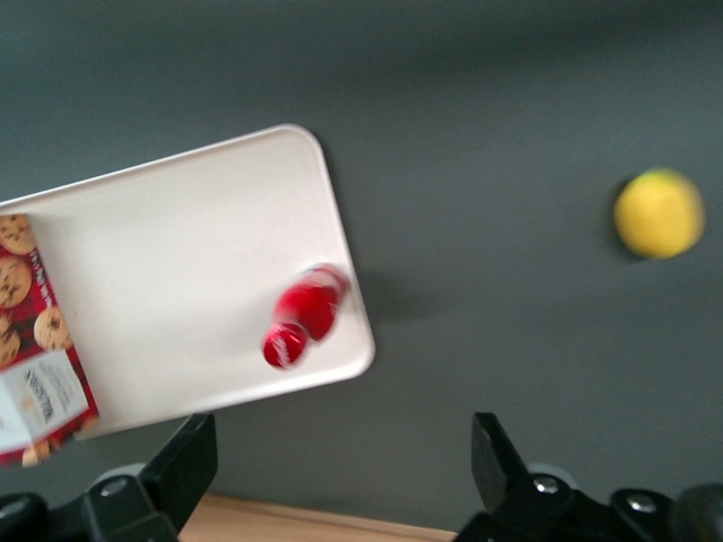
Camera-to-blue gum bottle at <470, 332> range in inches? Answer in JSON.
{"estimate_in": null}
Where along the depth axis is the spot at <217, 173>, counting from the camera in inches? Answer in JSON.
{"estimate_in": 17.1}
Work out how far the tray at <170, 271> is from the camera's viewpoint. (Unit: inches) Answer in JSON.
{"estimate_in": 17.8}
